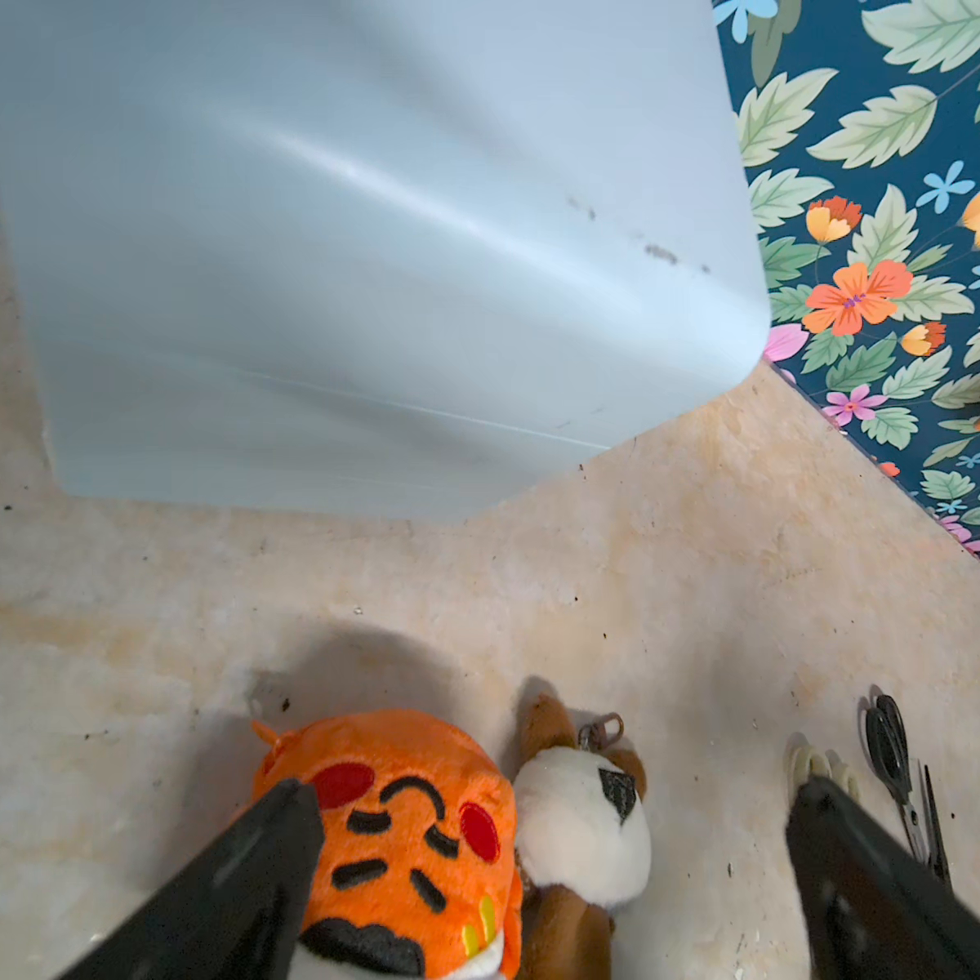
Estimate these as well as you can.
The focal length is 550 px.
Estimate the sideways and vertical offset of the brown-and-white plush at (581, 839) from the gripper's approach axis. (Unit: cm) It's 0.7 cm to the right and 11.7 cm down.
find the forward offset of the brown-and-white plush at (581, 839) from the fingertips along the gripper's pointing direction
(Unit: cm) It's 6.9 cm.
